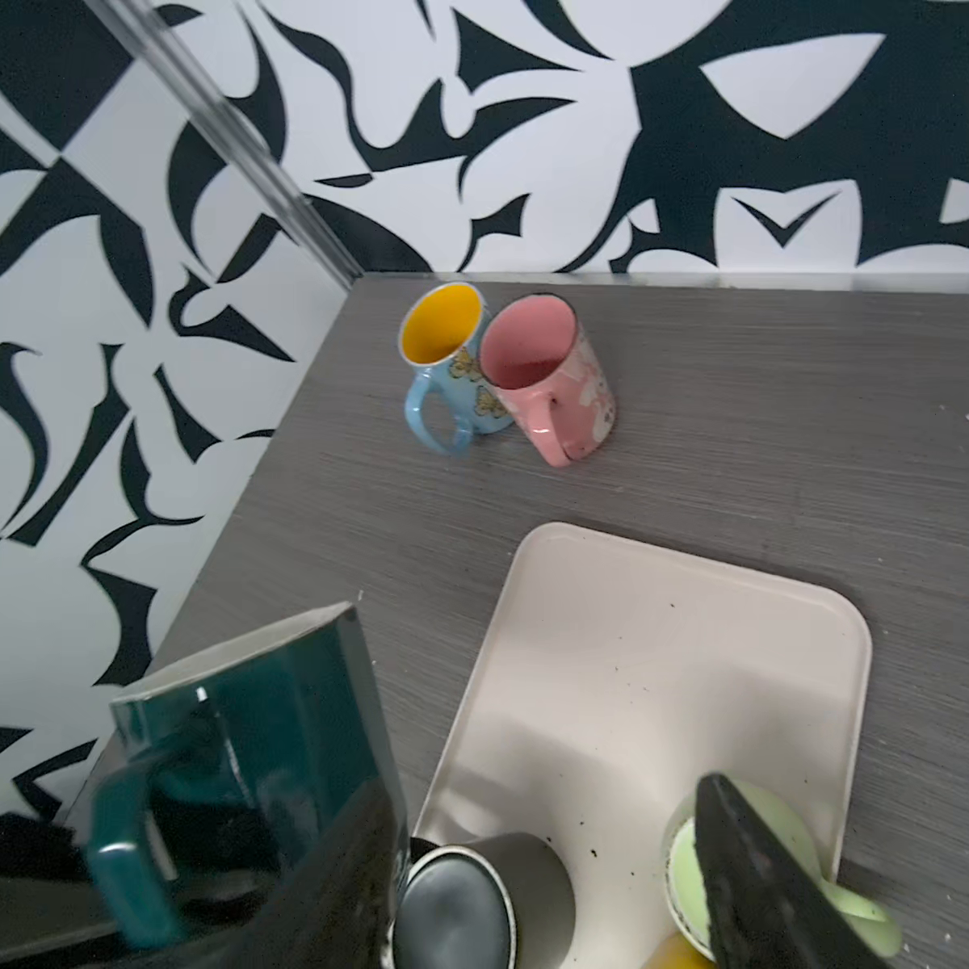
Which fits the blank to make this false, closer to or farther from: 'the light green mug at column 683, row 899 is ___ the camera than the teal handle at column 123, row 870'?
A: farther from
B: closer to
B: closer to
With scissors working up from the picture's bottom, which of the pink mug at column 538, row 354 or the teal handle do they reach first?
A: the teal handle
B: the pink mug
A: the teal handle
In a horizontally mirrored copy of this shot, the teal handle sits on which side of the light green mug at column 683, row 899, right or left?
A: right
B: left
A: right
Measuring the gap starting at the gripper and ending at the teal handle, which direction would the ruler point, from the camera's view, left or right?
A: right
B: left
B: left
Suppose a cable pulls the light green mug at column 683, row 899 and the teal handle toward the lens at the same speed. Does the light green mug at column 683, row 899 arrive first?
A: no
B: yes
A: no
